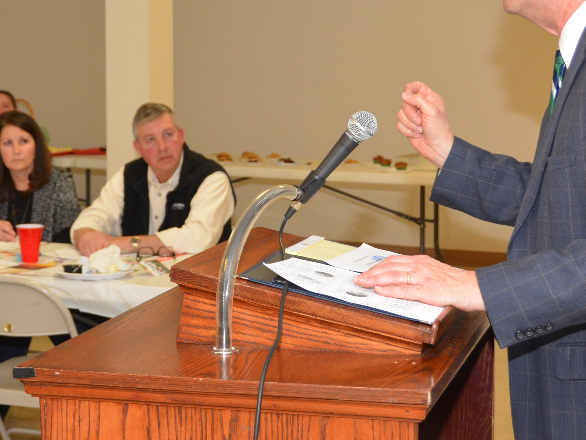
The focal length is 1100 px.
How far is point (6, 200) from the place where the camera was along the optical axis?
4.86 meters

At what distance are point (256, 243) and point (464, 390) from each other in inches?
21.6

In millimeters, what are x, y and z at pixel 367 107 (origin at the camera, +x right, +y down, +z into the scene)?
(586, -884, 8668)

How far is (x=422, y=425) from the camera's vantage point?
2.18 meters

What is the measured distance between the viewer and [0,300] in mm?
3633

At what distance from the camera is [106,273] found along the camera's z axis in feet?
12.4

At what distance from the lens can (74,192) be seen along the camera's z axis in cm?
491

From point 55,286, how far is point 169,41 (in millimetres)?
3481

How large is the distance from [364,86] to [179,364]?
730 cm

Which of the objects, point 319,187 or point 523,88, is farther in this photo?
point 523,88

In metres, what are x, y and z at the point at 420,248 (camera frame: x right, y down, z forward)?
(0.96, 0.21, 8.46)

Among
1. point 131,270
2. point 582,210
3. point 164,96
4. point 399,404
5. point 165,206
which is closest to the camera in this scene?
point 399,404

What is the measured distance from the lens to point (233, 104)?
9.16 meters

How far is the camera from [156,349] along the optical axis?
163cm

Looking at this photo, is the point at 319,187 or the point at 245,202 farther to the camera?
the point at 245,202

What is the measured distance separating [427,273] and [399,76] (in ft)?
23.5

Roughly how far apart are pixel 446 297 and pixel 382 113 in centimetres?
718

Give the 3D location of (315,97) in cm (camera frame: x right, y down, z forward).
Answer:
(18, -99, 886)

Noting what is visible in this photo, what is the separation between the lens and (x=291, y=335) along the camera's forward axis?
63.8 inches

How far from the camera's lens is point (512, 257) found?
1.79 metres

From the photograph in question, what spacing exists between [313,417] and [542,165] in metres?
0.57

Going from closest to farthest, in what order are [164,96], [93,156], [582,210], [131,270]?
[582,210], [131,270], [164,96], [93,156]

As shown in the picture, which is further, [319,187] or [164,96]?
[164,96]
